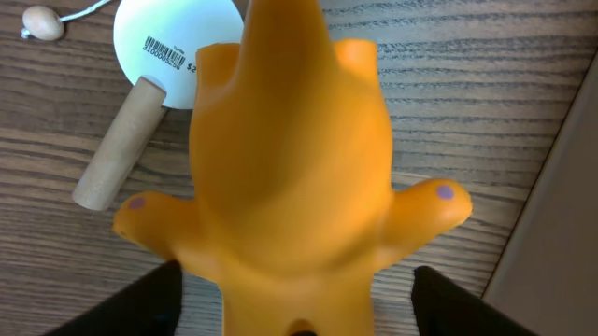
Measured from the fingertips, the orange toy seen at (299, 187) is 3.8 cm away.
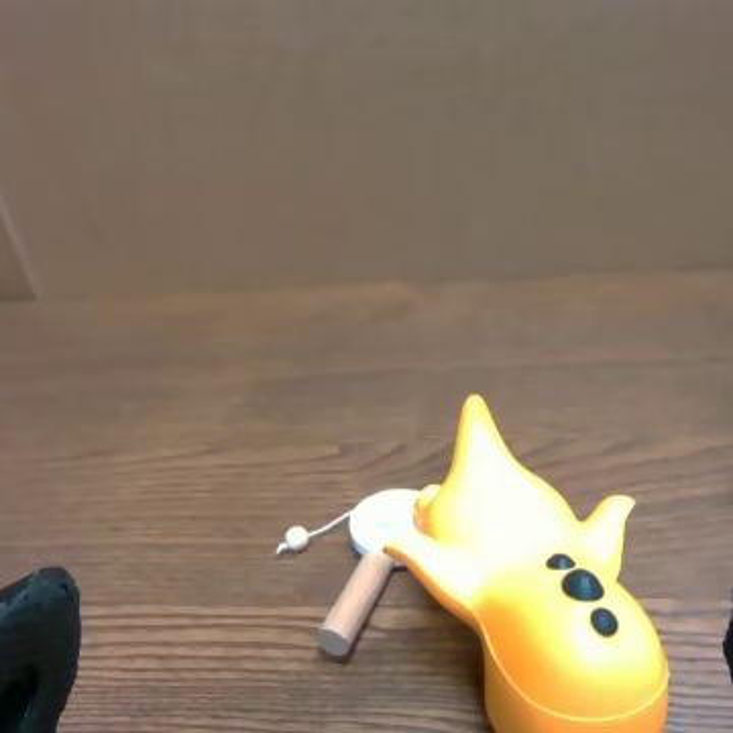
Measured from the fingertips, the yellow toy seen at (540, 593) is 14.0 cm away.
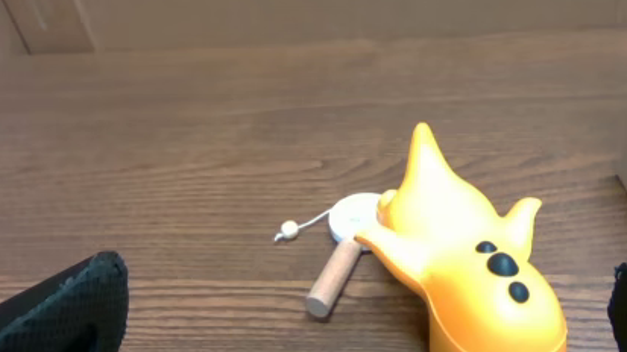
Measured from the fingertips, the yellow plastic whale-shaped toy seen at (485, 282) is 13.4 cm away.
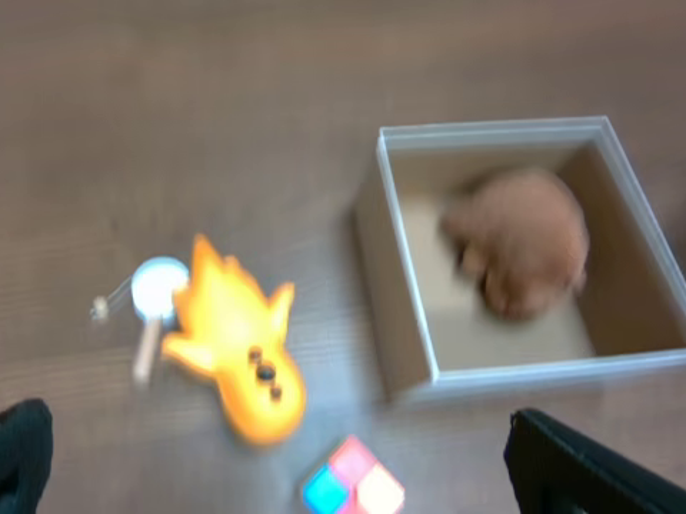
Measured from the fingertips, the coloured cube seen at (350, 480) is 23.8 cm away.
